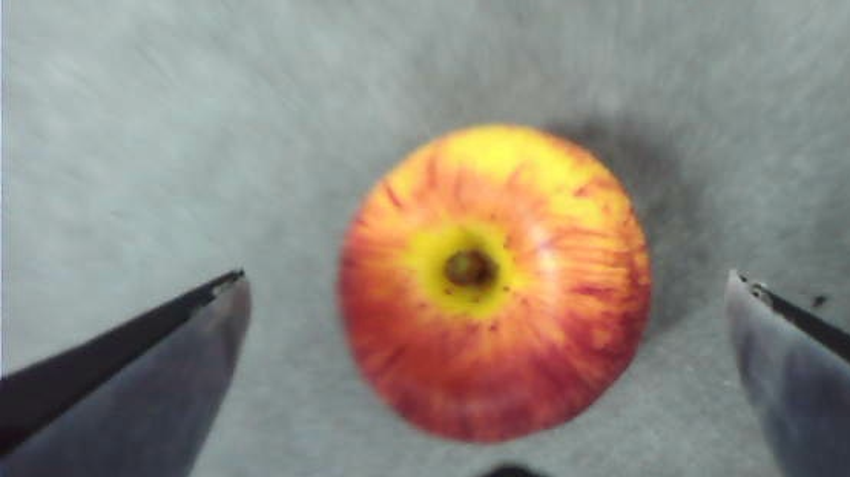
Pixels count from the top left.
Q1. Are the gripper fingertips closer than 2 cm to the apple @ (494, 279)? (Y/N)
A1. Y

